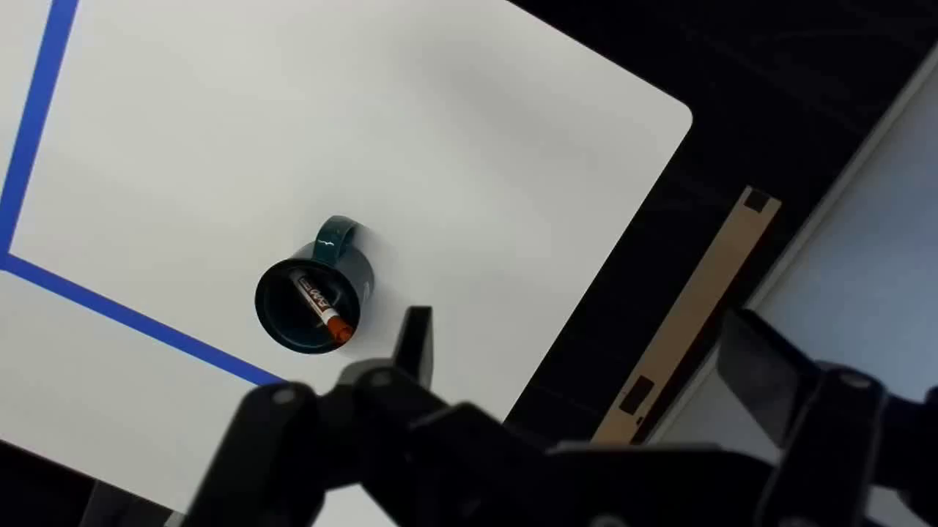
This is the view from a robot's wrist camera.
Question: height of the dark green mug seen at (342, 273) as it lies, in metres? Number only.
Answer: 0.091

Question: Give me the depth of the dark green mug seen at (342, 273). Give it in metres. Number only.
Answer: 0.521

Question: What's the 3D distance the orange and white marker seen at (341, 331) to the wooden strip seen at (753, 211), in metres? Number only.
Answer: 1.261

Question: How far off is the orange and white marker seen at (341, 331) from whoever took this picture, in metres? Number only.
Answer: 0.523

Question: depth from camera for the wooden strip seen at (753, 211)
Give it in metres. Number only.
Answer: 1.415

